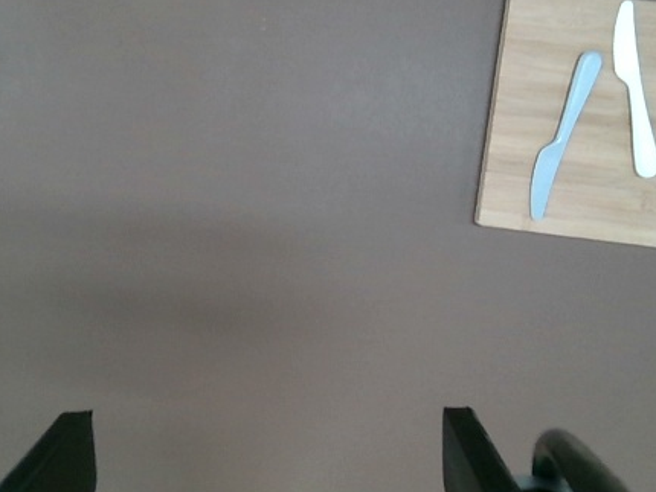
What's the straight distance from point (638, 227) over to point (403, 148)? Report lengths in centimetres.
25.0 centimetres
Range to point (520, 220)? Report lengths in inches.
23.7 inches
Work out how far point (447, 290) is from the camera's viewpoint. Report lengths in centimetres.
62.5 centimetres
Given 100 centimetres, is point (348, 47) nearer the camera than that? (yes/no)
yes
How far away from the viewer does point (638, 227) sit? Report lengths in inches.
23.8 inches
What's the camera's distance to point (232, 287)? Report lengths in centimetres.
62.4 centimetres
